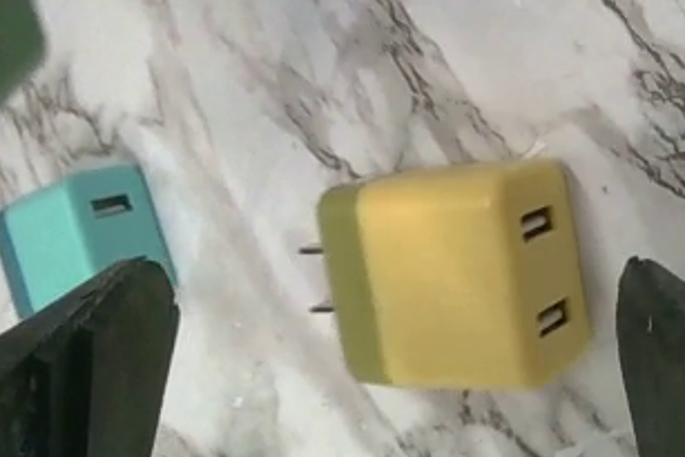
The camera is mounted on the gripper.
(1) If the yellow plug at pixel (449, 241) slid into the teal plug at pixel (74, 228), which way would the teal plug at pixel (74, 228) get knocked from the camera's view, right or left?
(A) right
(B) left
Solution: B
(2) If the image centre were the origin and the x-axis pointed right, would the teal plug at pixel (74, 228)'s x value be positive or negative?
(A) negative
(B) positive
Solution: A
(3) Which side of the image has the yellow plug at pixel (449, 241) in it, right or left?
(A) left
(B) right
Solution: B
(4) Towing the teal plug at pixel (74, 228) and the yellow plug at pixel (449, 241) away from the lens together, is the yellow plug at pixel (449, 241) the trailing one?
(A) yes
(B) no
Solution: A
(5) Does `assert z(the yellow plug at pixel (449, 241)) <= z(the teal plug at pixel (74, 228))` pass, with z the distance along the camera's optical axis?
(A) yes
(B) no
Solution: A
